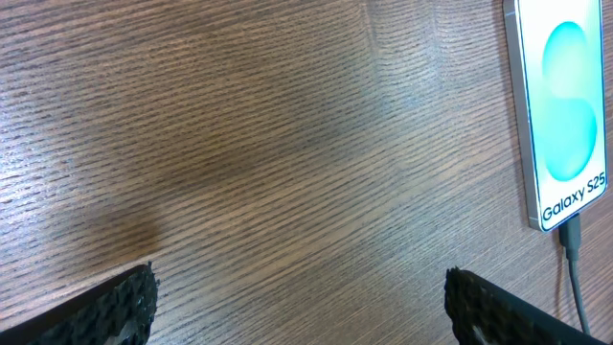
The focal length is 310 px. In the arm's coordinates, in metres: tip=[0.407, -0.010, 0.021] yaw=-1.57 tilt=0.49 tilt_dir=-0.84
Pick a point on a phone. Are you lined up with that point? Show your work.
Phone: at (554, 27)
Going straight down, the gripper lands at: (272, 244)
Offset right in the image ≈ 0.157 m
Offset up in the image ≈ 0.105 m
Image right, in the arm's axes = (cos(yaw), sin(yaw)) = (cos(-1.57), sin(-1.57)) = (0.001, -1.000)
Image up, in the arm's axes = (-sin(yaw), cos(yaw)) = (1.000, 0.001)
Move = offset right * image right + offset up * image up = 0.157 * (0.001, -1.000) + 0.105 * (1.000, 0.001) = (0.105, -0.157) m
New position = tip + move = (0.407, -0.010) + (0.105, -0.157) = (0.512, -0.167) m
Length of the move = sqrt(0.105^2 + (-0.157)^2) = 0.189 m
Lined up (within 0.02 m)? 0.189 >= 0.02, so no
